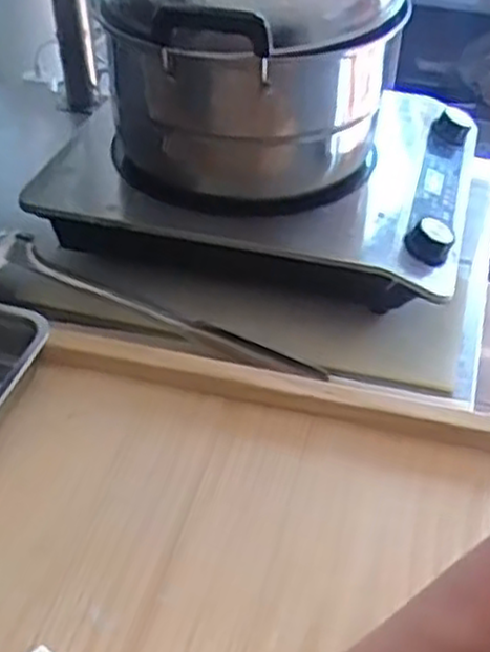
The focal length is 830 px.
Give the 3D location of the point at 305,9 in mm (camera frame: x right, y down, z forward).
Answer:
(47, -245, 645)

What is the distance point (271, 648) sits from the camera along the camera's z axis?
47.4 centimetres

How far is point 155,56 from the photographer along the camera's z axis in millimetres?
659

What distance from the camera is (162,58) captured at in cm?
64.0

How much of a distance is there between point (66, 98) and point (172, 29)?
1.645ft

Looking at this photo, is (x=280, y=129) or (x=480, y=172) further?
(x=480, y=172)

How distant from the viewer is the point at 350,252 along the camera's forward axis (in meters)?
0.686

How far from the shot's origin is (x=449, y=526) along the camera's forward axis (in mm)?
551

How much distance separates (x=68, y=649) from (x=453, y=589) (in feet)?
0.815

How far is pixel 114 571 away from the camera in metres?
0.508

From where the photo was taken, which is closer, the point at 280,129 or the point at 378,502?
the point at 378,502

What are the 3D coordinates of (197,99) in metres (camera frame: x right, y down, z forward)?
(-0.038, -0.185, 0.679)

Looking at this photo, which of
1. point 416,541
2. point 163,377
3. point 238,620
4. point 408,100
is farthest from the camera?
point 408,100

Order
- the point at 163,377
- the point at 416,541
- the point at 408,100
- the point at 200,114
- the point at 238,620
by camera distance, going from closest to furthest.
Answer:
the point at 238,620 < the point at 416,541 < the point at 163,377 < the point at 200,114 < the point at 408,100

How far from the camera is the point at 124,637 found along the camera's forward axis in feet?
1.540

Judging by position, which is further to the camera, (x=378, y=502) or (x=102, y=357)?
(x=102, y=357)

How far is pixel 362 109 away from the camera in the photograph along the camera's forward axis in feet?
2.412

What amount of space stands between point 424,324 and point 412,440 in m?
0.173

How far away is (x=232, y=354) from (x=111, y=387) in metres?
0.109

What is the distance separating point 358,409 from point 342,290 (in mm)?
162

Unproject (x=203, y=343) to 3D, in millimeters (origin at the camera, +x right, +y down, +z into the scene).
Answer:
(-35, 14, 693)

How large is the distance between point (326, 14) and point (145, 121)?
0.593 feet

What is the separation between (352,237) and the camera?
0.700 m
